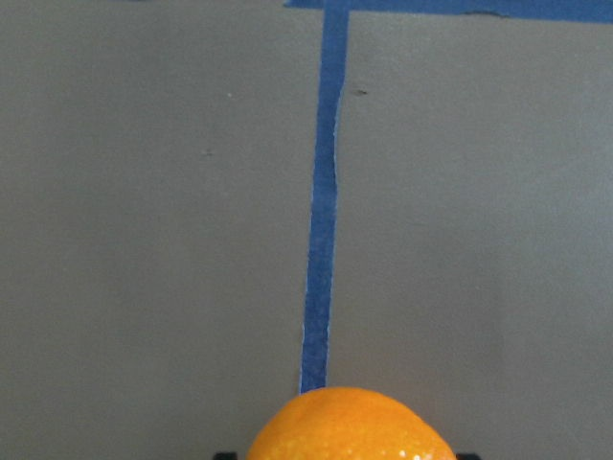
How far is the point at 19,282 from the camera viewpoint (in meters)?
0.17

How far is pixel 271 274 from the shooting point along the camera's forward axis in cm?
16.7

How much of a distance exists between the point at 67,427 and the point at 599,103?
9.29 inches

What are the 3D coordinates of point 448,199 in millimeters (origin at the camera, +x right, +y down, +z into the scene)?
(53, -11, 168)

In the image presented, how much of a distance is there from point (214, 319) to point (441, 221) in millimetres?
93

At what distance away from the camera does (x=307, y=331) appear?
16.5cm

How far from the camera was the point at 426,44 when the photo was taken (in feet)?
0.56

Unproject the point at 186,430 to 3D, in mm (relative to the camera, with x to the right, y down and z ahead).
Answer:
(-45, 75, 164)

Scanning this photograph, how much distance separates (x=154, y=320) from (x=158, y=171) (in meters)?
0.06

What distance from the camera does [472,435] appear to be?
0.530ft

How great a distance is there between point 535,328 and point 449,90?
95mm

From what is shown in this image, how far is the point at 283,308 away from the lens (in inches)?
6.54

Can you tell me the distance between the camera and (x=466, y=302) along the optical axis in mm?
165

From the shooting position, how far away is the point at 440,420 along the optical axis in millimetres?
162

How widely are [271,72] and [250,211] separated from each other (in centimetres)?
5.5

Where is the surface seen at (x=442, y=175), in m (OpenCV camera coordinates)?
(0.051, -0.020, 0.168)

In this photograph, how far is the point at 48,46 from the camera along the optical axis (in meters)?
0.17

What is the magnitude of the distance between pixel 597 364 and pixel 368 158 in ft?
0.37
